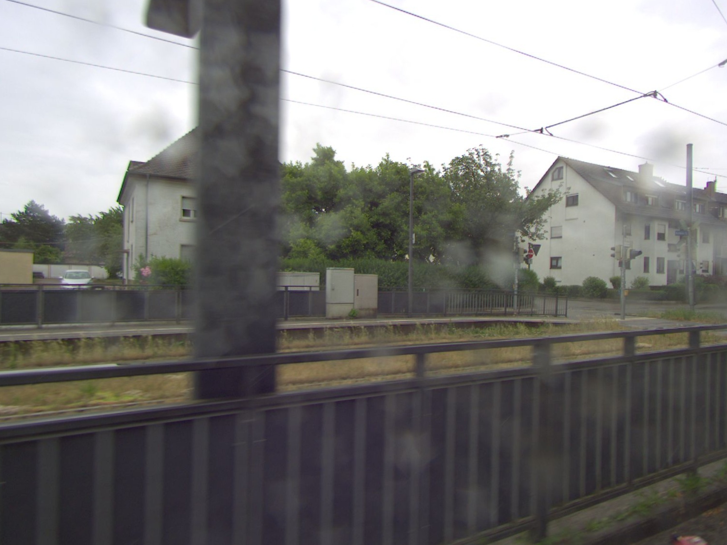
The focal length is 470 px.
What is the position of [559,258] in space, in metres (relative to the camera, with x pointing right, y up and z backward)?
(18.15, 1.24, -43.58)

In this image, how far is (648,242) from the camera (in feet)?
133

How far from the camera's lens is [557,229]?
144 ft

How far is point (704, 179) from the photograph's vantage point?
53.7m

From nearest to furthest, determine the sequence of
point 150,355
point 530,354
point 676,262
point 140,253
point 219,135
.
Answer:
point 219,135 → point 150,355 → point 530,354 → point 140,253 → point 676,262

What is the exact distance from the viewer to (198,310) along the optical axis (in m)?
12.1

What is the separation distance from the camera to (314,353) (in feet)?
28.7

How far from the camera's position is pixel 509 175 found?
1123 inches

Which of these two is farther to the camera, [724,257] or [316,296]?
[724,257]

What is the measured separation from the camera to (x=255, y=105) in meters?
1.60

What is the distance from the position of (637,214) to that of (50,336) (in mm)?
44172

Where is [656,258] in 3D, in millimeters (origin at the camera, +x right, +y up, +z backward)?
(25919, 1188, -41674)

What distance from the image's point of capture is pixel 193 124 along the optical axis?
1.50m

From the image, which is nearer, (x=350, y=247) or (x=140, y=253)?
(x=350, y=247)

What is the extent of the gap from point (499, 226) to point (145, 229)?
66.9ft

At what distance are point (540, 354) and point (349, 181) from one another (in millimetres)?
17309

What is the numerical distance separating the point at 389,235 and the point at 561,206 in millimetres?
26156

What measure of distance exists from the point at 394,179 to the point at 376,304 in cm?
1180

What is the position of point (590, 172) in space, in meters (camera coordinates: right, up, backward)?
(20.28, 8.57, -42.15)

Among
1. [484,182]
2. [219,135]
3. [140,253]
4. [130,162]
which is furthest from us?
[130,162]

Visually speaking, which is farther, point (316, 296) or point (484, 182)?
point (484, 182)

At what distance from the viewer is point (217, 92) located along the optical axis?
1.60 metres

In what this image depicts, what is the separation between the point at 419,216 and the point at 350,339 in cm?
1402
